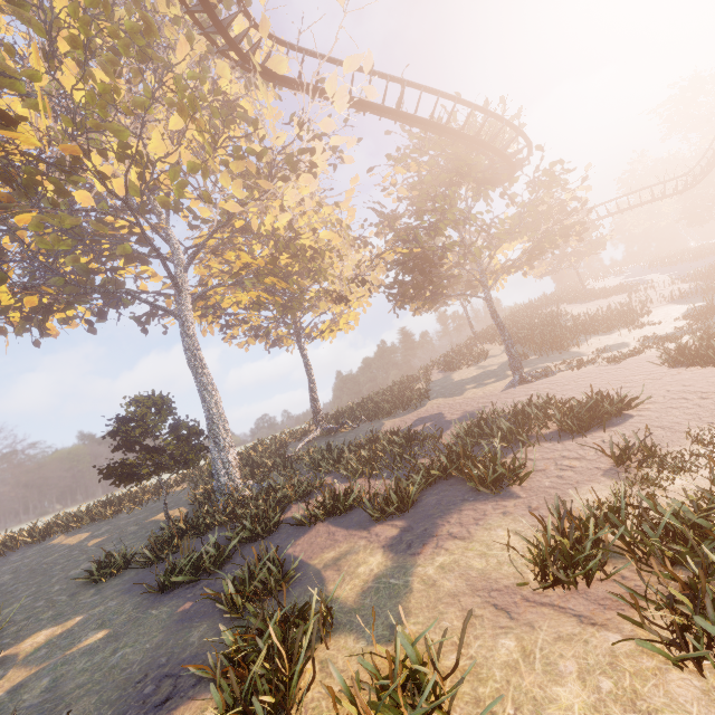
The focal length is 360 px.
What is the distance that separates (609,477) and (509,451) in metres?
3.65

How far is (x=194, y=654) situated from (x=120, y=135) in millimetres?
18552

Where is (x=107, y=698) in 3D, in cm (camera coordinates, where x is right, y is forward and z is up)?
(-486, 695, -664)

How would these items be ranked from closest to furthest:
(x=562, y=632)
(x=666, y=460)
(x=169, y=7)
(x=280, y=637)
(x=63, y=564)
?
(x=562, y=632) < (x=280, y=637) < (x=666, y=460) < (x=63, y=564) < (x=169, y=7)

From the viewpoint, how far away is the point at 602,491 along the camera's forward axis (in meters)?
9.18

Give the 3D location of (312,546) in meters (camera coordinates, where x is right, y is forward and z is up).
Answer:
(-1.36, 10.76, -5.70)

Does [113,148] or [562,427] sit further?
[113,148]

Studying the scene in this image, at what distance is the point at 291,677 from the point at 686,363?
67.2 feet

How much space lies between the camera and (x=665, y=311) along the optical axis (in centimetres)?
2898

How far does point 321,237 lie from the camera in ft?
81.7

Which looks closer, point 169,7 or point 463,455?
point 463,455

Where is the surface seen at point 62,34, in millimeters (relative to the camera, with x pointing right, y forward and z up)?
(-11921, 14422, 13047)

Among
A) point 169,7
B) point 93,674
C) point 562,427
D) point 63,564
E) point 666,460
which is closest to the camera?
point 93,674

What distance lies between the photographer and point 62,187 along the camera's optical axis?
1587cm

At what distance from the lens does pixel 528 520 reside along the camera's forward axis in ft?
28.7

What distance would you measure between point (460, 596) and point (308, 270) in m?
21.3

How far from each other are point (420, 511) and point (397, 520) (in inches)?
29.8

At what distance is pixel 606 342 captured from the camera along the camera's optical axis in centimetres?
2681

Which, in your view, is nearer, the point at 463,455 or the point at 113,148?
the point at 463,455

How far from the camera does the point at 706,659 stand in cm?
412

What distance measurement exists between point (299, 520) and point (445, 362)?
89.6 feet

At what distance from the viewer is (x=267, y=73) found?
17.6 meters

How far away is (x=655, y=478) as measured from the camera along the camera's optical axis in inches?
343
